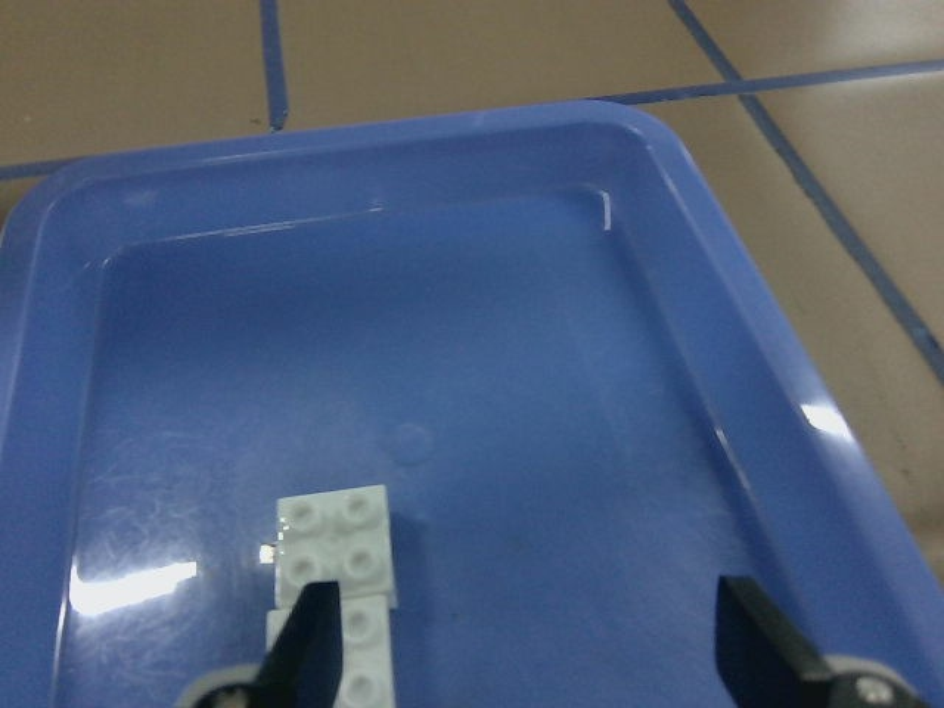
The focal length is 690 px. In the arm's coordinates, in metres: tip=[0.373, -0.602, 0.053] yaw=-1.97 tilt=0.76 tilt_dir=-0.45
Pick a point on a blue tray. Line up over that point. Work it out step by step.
Blue tray: pixel (503, 316)
Spot straight below the gripper: (508, 658)
Gap right in the image ~ 0.003 m
Gap up in the image ~ 0.127 m
Image right, in the arm's axes = (cos(yaw), sin(yaw)) = (cos(-1.97), sin(-1.97)) = (-0.389, -0.921)
Image up, in the arm's axes = (-sin(yaw), cos(yaw)) = (0.921, -0.389)
Move = gap right * image right + gap up * image up = 0.003 * (-0.389, -0.921) + 0.127 * (0.921, -0.389) = (0.116, -0.052) m
Goal = tip + move = (0.373, -0.602) + (0.116, -0.052) = (0.489, -0.654) m
Length of the move = sqrt(0.116**2 + (-0.052)**2) = 0.127 m
Lined up to begin with (within 0.02 m)? 0.127 >= 0.02, so no
